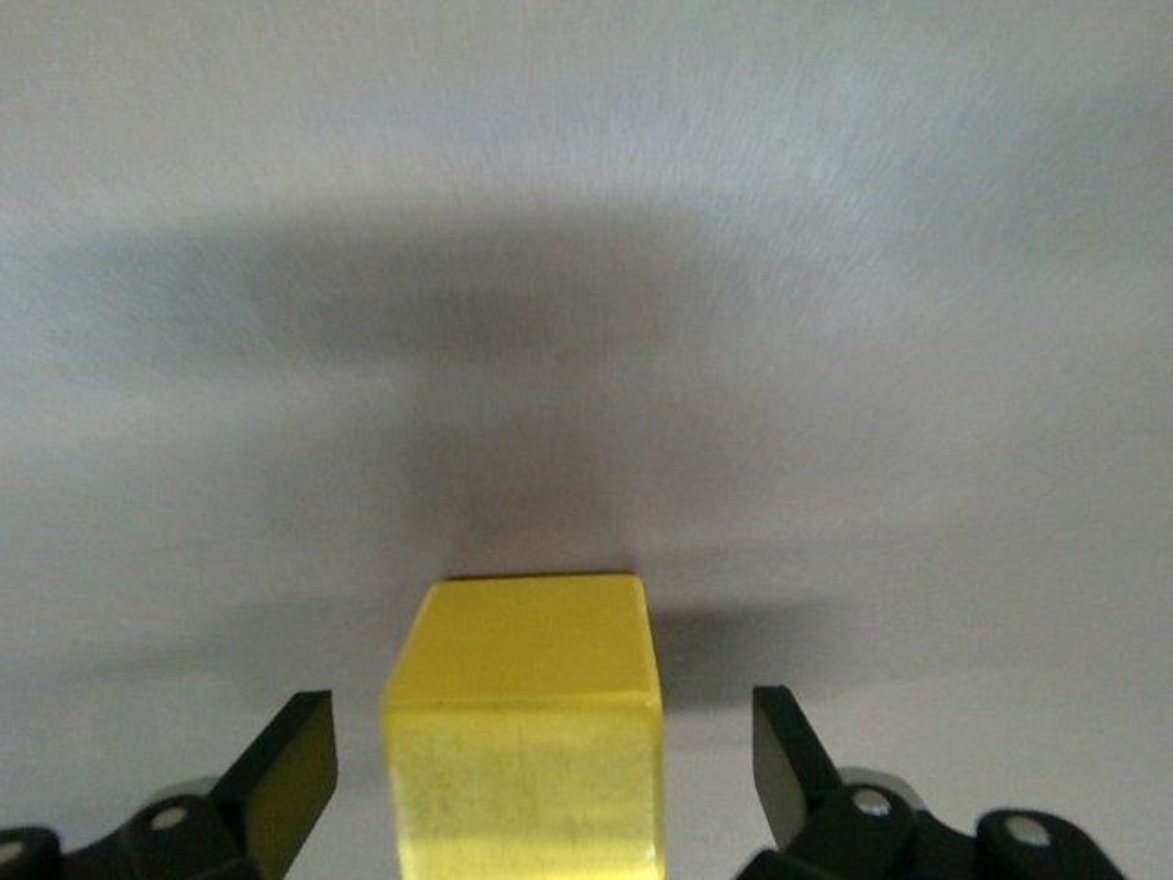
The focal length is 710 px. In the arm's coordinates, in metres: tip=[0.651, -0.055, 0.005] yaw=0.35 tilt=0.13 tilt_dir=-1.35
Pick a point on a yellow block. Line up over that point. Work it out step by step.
Yellow block: pixel (523, 715)
Spot straight below the gripper: (544, 701)
Error right in the image: about -0.001 m
Error up in the image: about 0.025 m
Image right, in the arm's axes = (cos(yaw), sin(yaw)) = (cos(0.35), sin(0.35)) = (0.939, 0.343)
Image up, in the arm's axes = (-sin(yaw), cos(yaw)) = (-0.343, 0.939)
Move = error right * image right + error up * image up = -0.001 * (0.939, 0.343) + 0.025 * (-0.343, 0.939) = (-0.010, 0.023) m
Target = tip + move = (0.651, -0.055) + (-0.010, 0.023) = (0.641, -0.032) m
Length of the move = sqrt((-0.010)^2 + 0.023^2) = 0.025 m
Lined up to begin with (within 0.02 m)? 0.025 >= 0.02, so no
